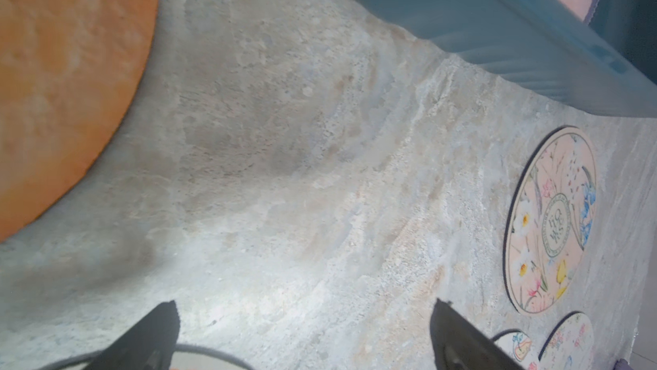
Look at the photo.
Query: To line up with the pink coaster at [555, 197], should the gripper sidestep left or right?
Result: right
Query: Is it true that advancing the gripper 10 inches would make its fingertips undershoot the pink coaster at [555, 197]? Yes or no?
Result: no
